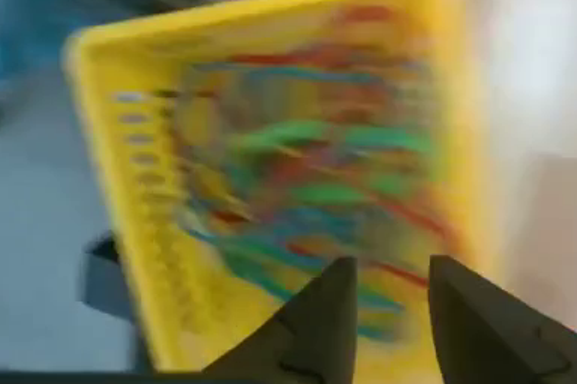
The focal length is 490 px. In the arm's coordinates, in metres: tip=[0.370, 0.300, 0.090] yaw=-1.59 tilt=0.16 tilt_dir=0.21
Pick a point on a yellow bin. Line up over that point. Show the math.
Yellow bin: at (151, 218)
Going straight down, the gripper lands at: (381, 187)
Gap right in the picture: about -0.078 m
Gap up in the picture: about -0.002 m
Picture right, in the arm's axes = (cos(yaw), sin(yaw)) = (cos(-1.59), sin(-1.59)) = (-0.019, -1.000)
Picture up, in the arm's axes = (-sin(yaw), cos(yaw)) = (1.000, -0.019)
Move = gap right * picture right + gap up * picture up = -0.078 * (-0.019, -1.000) + (-0.002) * (1.000, -0.019) = (-0.001, 0.078) m
Goal = tip + move = (0.370, 0.300) + (-0.001, 0.078) = (0.369, 0.378) m
Length of the move = sqrt((-0.001)^2 + 0.078^2) = 0.078 m
Lined up before moving (within 0.02 m)? 0.078 >= 0.02, so no
